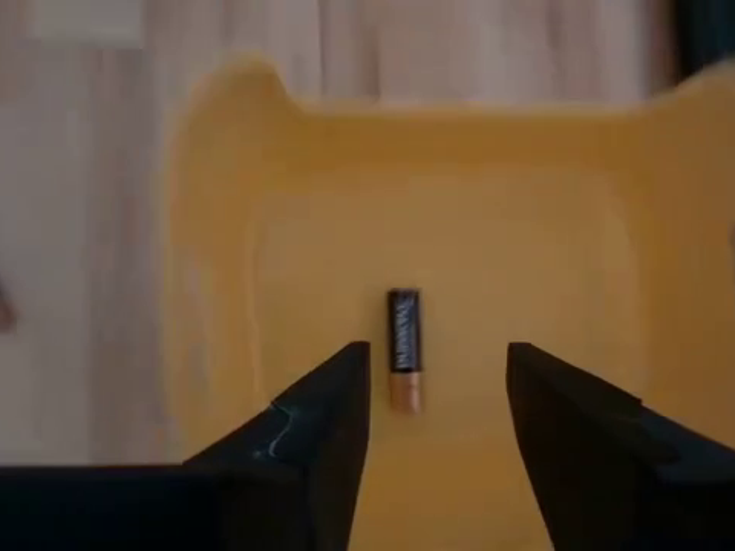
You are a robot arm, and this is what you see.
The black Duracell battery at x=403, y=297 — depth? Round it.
It's about 8 in away.
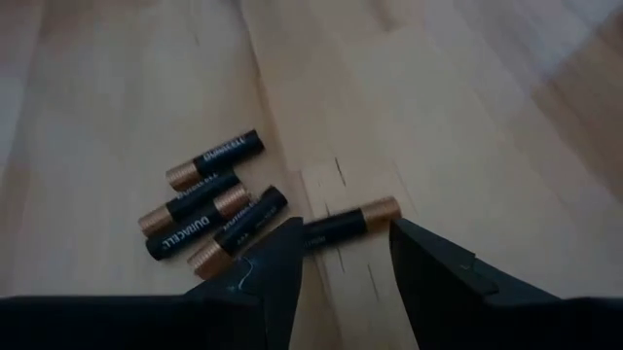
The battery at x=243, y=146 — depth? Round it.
It's about 5 in away.
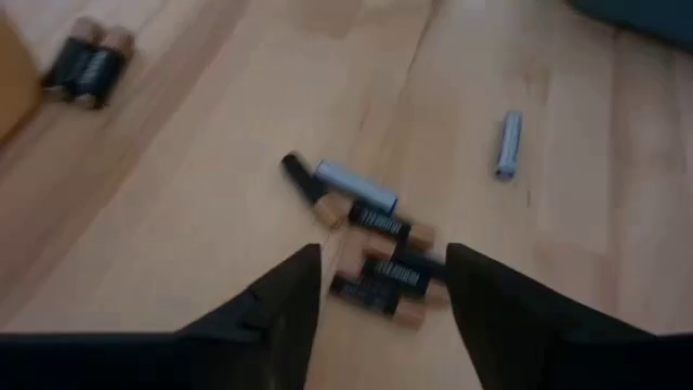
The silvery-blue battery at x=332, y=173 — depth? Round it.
It's about 7 in away.
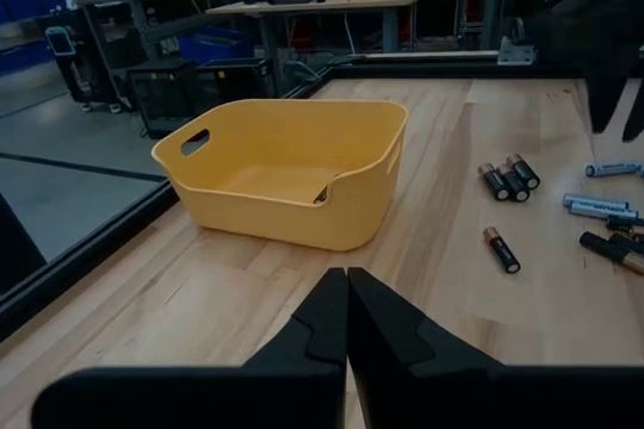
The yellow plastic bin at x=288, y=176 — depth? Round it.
It's about 16 in away.
